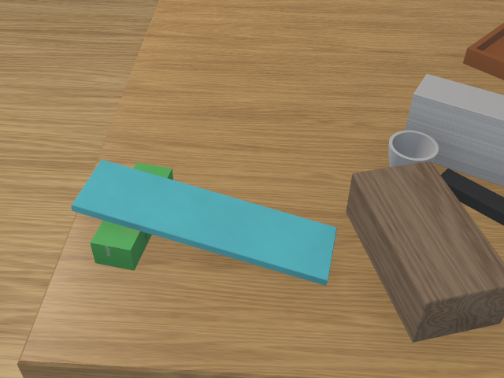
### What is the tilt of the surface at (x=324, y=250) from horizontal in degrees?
9 degrees

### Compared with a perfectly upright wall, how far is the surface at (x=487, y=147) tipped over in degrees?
0 degrees

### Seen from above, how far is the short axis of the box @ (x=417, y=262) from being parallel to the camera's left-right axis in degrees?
14 degrees

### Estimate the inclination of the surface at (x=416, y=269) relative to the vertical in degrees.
90 degrees

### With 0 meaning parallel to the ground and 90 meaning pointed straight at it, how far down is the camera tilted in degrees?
43 degrees

